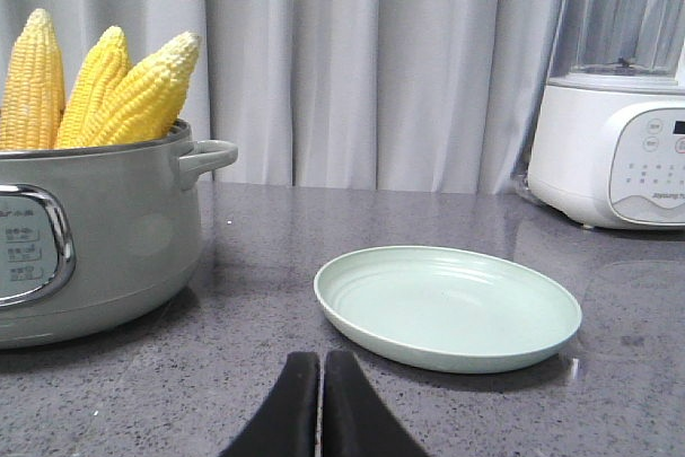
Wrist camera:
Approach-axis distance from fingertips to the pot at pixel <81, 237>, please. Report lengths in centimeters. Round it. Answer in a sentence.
Measured along the approach axis, the fingertips are short of the pot at pixel <81, 237> by 22 centimeters.
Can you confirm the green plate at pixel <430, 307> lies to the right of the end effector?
Yep
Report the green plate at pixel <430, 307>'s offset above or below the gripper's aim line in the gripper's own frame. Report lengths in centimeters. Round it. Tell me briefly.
It's 13 centimeters down in the gripper's frame.
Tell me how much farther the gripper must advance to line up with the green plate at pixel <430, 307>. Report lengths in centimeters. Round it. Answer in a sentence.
To be level with the green plate at pixel <430, 307>, the gripper must still advance 29 centimeters.
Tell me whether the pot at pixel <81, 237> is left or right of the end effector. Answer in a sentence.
Relative to the gripper, the pot at pixel <81, 237> is on the left.
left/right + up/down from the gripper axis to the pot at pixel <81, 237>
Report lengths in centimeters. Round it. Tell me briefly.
You'd move 14 centimeters left and 4 centimeters down.
